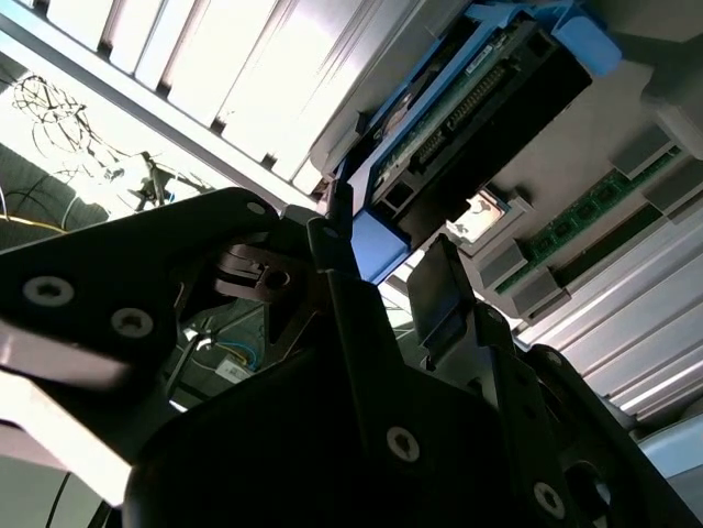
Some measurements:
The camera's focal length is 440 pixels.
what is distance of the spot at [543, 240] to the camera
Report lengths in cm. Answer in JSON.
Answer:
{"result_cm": 28.9}
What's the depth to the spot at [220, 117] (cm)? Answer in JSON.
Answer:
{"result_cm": 28.4}
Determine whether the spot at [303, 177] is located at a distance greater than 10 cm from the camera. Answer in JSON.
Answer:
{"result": true}
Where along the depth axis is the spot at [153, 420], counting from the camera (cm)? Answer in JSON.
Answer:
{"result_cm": 6.5}
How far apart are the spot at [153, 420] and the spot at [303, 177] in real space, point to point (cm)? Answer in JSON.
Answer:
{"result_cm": 25.0}
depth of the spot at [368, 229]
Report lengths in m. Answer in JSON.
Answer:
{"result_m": 0.138}
